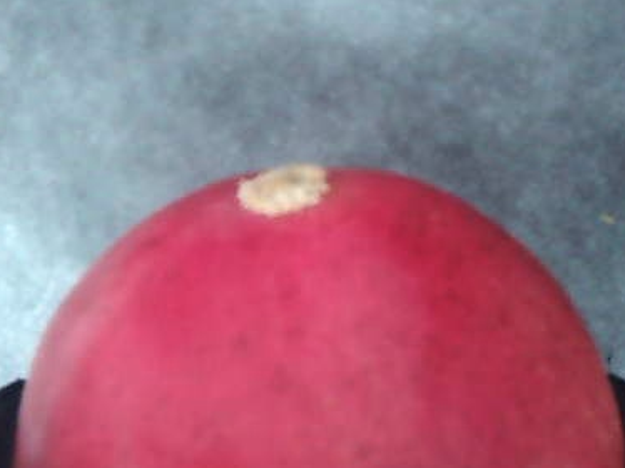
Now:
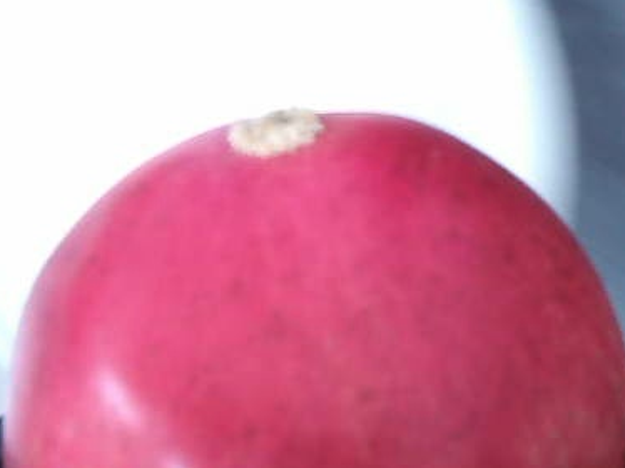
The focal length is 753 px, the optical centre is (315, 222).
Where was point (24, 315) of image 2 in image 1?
moved
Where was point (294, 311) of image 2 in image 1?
moved
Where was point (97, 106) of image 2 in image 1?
out of view
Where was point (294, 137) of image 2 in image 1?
moved
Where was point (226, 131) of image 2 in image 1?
moved
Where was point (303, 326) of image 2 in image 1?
moved
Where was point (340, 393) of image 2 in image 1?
moved
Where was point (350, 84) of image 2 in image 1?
out of view
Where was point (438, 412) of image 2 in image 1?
moved
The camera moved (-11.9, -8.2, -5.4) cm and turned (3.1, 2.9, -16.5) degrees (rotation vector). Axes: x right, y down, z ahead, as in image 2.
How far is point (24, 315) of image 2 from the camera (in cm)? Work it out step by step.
Match in image 1: it moved, so can't triangulate
Depth by eye ≈ 8.7 cm
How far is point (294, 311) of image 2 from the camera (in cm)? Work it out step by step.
Match in image 1: it moved, so can't triangulate
Depth by eye ≈ 7.1 cm
